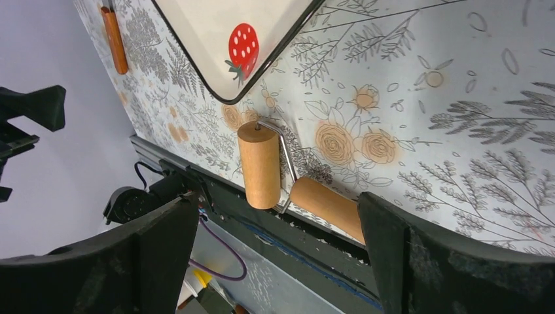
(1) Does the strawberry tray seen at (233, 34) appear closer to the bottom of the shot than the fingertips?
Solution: no
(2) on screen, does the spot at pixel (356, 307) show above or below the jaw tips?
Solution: below
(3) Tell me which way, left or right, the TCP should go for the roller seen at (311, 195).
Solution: right
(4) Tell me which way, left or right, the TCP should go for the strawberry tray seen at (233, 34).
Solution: left
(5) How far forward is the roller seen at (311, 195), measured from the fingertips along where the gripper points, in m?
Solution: 0.058 m
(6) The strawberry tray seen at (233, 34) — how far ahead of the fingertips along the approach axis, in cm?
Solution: 17.4 cm
